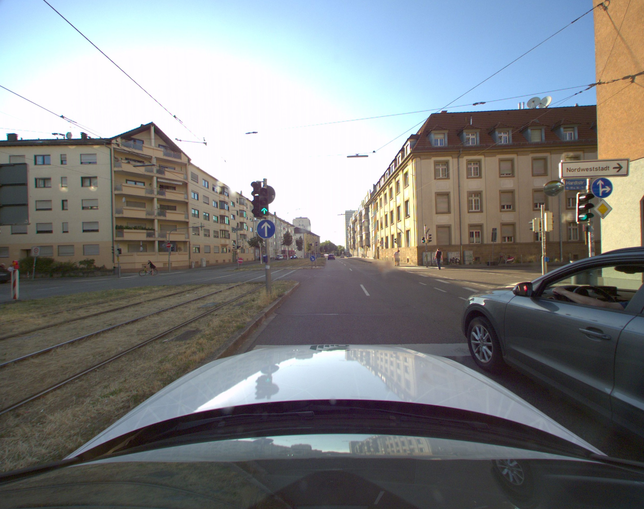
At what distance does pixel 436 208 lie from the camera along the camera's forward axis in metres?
24.9

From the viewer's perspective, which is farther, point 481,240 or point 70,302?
point 481,240

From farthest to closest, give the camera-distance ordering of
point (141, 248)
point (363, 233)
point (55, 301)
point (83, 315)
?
point (363, 233)
point (141, 248)
point (55, 301)
point (83, 315)

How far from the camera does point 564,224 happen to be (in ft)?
80.4

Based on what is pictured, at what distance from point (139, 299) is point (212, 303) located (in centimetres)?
353

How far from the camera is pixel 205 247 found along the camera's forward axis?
40.4m

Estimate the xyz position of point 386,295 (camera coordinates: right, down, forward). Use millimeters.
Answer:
(2127, 1488, 8595)

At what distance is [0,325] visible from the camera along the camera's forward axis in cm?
543

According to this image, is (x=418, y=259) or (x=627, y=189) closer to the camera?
(x=627, y=189)

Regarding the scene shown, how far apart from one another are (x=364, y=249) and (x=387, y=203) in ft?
85.1

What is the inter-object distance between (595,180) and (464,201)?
19.2m

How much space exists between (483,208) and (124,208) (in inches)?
1597

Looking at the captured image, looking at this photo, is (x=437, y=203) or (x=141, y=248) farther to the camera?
(x=141, y=248)

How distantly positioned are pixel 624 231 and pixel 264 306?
457 inches

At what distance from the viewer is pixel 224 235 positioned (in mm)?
46347

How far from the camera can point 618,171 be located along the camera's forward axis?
6968 millimetres

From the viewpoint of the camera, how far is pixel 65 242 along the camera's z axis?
97.0 feet

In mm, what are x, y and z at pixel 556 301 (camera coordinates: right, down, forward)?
(2104, 438, 2200)

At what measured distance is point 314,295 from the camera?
344 inches

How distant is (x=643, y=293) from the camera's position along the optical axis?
1654 millimetres

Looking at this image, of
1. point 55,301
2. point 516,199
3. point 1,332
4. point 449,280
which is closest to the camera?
point 1,332

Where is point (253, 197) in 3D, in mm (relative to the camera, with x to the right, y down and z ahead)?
(-2253, -1683, 7401)

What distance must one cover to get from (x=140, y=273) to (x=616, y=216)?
123 feet
